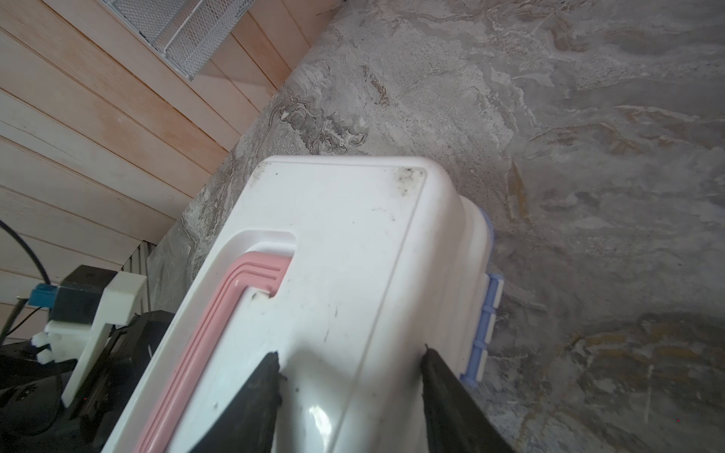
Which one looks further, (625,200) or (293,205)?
(625,200)

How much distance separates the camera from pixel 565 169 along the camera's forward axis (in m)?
0.190

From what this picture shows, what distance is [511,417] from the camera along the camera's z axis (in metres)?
0.148

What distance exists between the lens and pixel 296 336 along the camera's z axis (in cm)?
9.7

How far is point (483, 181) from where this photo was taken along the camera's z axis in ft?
0.721

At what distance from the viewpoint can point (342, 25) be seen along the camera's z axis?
512 millimetres

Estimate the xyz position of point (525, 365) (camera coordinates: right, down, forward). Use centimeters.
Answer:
(11.1, 8.2, 15.5)

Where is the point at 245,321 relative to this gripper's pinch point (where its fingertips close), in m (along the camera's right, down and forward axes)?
(-0.046, -0.007, 0.024)

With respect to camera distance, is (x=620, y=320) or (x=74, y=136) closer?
(x=620, y=320)

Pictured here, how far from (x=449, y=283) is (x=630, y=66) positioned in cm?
24.3

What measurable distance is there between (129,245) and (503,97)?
756 millimetres

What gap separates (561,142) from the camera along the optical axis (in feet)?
0.653

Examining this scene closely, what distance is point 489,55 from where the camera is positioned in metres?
0.276

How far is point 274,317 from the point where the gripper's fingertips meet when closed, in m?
0.035

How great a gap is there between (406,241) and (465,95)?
248 mm

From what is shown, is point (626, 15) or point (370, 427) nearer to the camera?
point (370, 427)

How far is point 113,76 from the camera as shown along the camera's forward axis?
1.492 ft

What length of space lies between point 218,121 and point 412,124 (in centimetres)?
48.1

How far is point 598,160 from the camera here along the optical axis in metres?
0.181

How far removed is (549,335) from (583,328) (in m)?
0.017

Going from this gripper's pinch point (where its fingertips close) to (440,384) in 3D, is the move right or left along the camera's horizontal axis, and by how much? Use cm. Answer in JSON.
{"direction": "right", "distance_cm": 3.0}

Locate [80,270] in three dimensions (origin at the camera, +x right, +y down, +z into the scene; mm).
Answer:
(-202, 34, 193)

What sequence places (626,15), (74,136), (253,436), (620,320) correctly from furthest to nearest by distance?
(74,136), (626,15), (620,320), (253,436)

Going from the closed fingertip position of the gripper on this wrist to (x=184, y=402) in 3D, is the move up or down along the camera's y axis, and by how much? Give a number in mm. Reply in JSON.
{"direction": "down", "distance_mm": 30}

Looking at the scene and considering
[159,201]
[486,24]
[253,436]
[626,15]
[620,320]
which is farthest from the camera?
[159,201]

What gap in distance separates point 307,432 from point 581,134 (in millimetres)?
257

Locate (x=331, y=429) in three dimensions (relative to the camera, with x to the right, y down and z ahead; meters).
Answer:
(-0.004, 0.058, 0.076)
